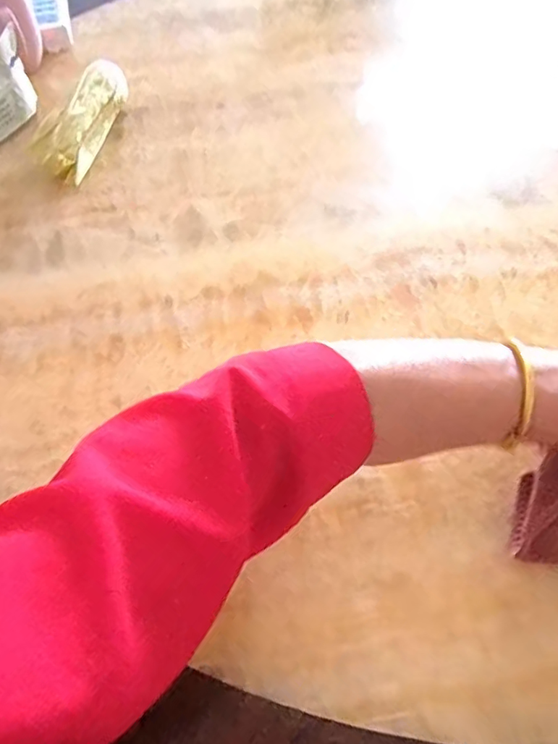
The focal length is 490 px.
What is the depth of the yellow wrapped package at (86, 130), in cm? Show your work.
Endpoints: (116, 64), (51, 173)
Real size ~ 13.9 cm
Size in the image = sqrt((116 - 51)**2 + (173 - 64)**2) = 127 px
Depth = focal length * real size / size in the image = 490 * 13.9 / 127 = 53.6 cm
